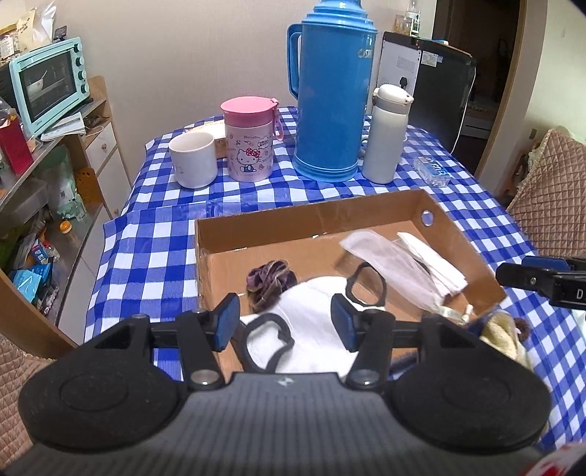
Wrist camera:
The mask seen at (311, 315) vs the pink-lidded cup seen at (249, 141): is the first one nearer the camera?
yes
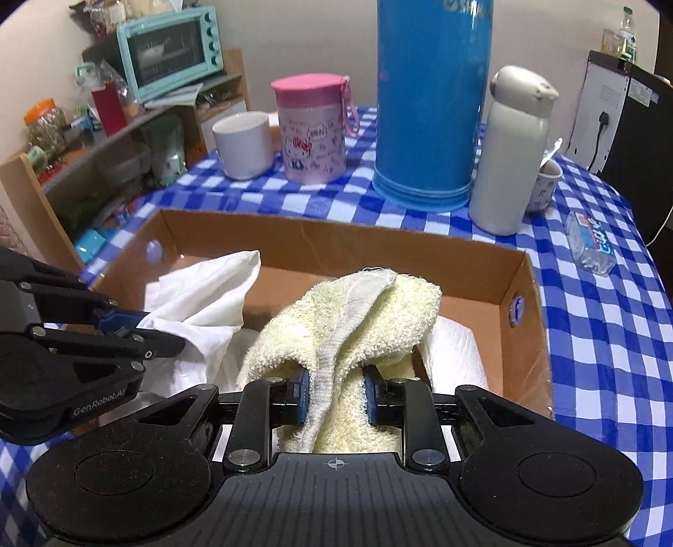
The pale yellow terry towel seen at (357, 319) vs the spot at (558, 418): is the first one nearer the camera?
yes
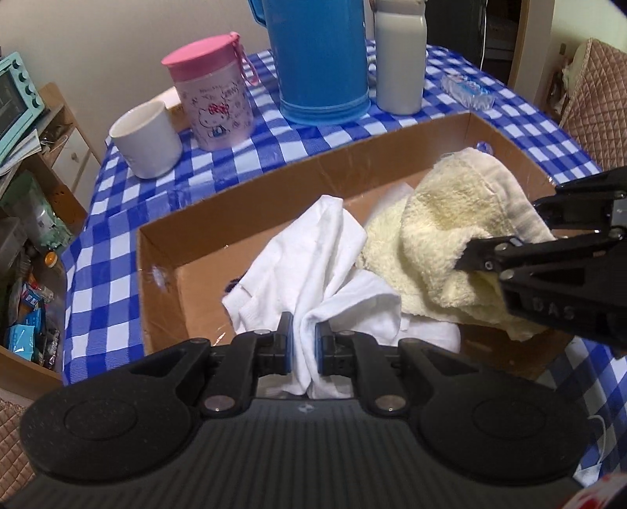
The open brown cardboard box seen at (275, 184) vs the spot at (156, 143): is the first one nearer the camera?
yes
